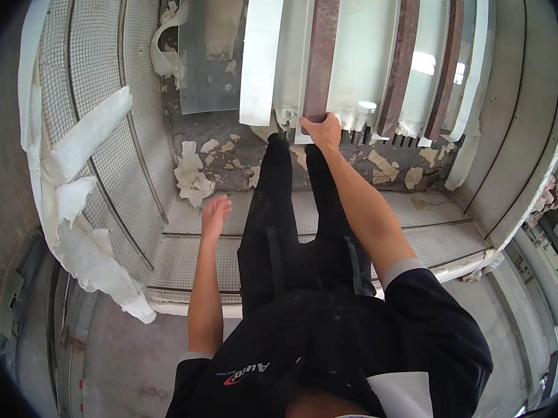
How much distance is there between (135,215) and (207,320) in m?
0.552

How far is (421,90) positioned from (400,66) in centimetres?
21.4

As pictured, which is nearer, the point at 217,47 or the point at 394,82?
the point at 394,82

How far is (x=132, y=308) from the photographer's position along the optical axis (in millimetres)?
642

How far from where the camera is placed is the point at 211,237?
1.660ft

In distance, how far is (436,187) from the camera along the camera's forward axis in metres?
1.309

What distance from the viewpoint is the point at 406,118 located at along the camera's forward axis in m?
0.663

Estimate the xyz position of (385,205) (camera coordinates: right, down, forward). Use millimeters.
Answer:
(198, -6, 368)

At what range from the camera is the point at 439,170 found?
4.063 ft

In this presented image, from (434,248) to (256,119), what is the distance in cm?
107.7

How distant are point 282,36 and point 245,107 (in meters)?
0.247

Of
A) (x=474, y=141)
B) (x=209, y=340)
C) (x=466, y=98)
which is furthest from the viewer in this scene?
(x=474, y=141)

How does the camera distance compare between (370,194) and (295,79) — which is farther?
(295,79)

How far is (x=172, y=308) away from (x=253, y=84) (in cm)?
87.5

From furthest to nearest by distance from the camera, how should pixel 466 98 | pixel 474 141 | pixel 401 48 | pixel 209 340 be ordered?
pixel 474 141 → pixel 466 98 → pixel 401 48 → pixel 209 340

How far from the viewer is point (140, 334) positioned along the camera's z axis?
1.353 m

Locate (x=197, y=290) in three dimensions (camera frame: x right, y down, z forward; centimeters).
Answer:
(-18.1, 17.9, 42.2)

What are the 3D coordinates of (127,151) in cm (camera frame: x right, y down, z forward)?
(-57.3, -20.9, 64.0)

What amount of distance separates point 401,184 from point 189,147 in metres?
1.366

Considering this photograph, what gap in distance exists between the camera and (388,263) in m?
0.280

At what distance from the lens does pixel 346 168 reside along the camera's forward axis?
455 mm

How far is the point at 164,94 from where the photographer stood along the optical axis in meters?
0.846

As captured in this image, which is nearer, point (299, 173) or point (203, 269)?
point (203, 269)
